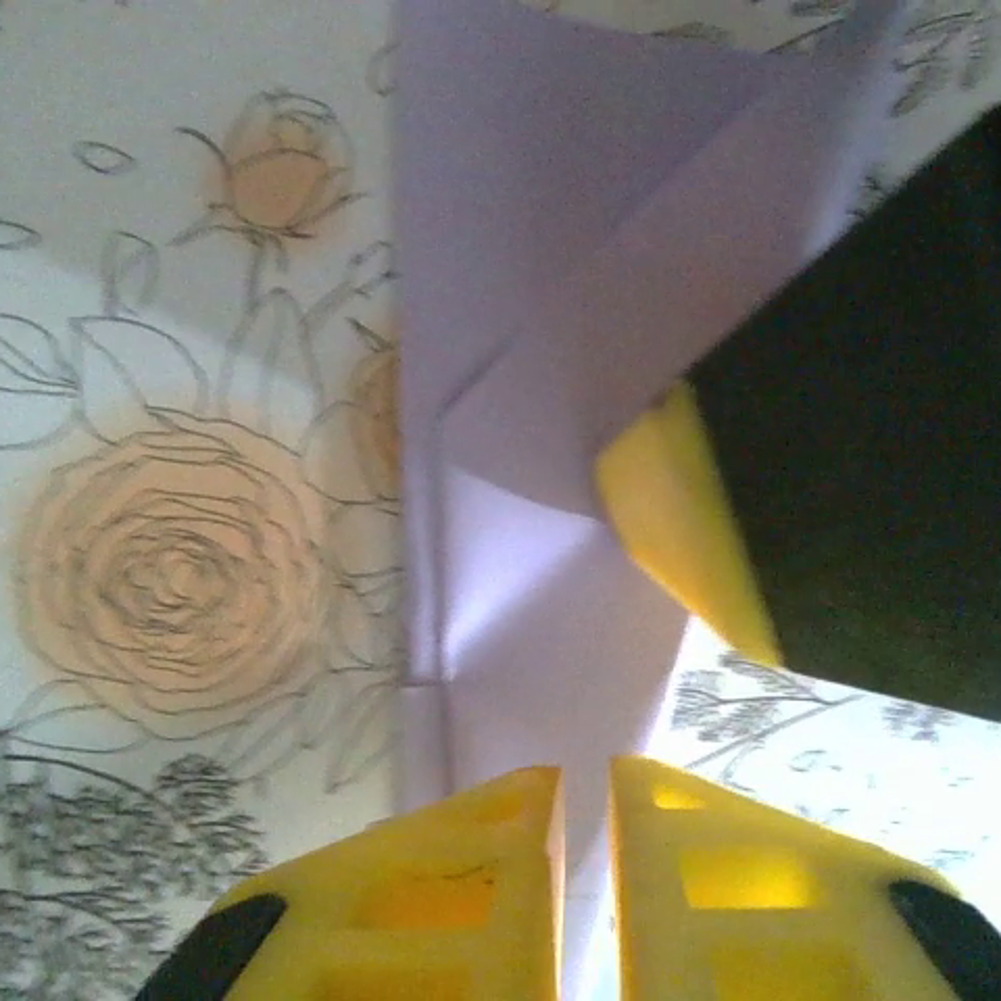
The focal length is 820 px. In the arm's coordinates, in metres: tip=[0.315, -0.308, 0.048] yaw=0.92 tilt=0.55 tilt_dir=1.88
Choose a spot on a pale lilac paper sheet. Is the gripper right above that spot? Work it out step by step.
Pale lilac paper sheet: at (609, 192)
Going straight down, the gripper lands at: (518, 726)
Offset right in the image ≈ 0.015 m
Offset up in the image ≈ 0.081 m
Image right, in the arm's axes = (cos(yaw), sin(yaw)) = (cos(0.92), sin(0.92)) = (0.606, 0.796)
Image up, in the arm's axes = (-sin(yaw), cos(yaw)) = (-0.796, 0.606)
Move = offset right × image right + offset up × image up = 0.015 × (0.606, 0.796) + 0.081 × (-0.796, 0.606) = (-0.055, 0.061) m
Target = tip + move = (0.315, -0.308) + (-0.055, 0.061) = (0.260, -0.247) m
Length of the move = √((-0.055)² + 0.061²) = 0.082 m
Lined up (within 0.02 m)? 0.082 ≥ 0.02, so no
